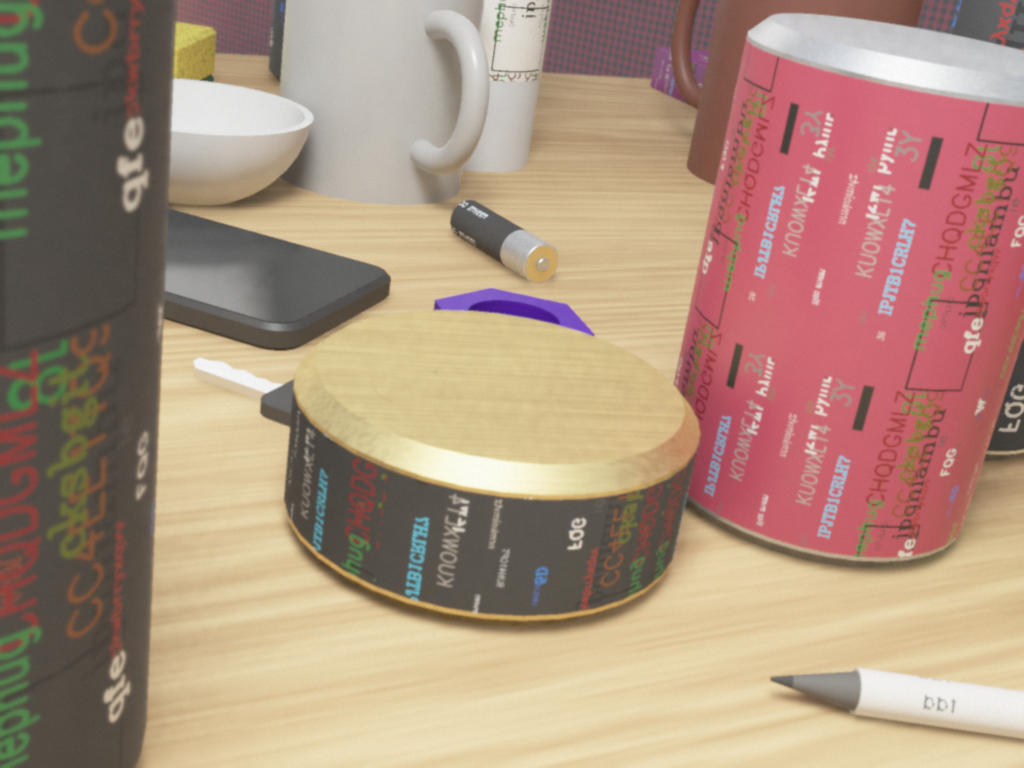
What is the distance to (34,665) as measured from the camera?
157mm

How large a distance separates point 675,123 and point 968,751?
548 millimetres

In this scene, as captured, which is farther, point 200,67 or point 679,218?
point 200,67

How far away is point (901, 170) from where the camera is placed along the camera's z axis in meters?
0.251

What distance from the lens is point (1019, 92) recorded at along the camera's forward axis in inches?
9.71

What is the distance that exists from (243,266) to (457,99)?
0.149 metres

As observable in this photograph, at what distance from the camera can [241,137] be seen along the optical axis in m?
0.438

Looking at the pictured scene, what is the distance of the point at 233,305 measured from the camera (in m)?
0.358

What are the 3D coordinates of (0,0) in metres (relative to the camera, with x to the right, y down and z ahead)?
(-0.049, -0.037, 0.123)

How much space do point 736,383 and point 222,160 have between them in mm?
228

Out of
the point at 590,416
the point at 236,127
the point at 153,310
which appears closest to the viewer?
the point at 153,310

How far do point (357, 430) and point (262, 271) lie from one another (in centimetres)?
15.9

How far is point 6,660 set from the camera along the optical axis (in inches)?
6.02

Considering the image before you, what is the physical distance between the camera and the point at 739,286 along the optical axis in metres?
0.278

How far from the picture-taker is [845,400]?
0.886 feet

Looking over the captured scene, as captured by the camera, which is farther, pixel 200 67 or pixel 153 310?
pixel 200 67

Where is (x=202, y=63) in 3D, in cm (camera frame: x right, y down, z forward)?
(-14.9, -15.4, 62.3)
